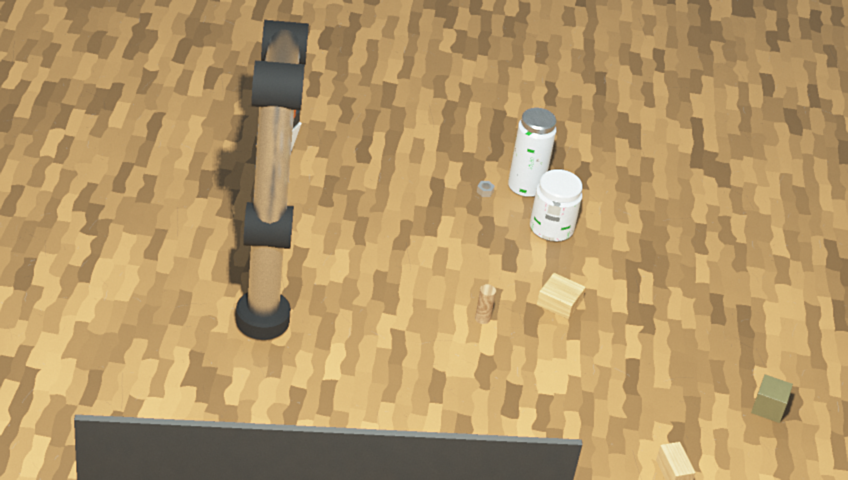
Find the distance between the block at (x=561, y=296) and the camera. 2.65 metres
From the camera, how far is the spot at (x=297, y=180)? 2.84 metres
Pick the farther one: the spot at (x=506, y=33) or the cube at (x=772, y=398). the spot at (x=506, y=33)
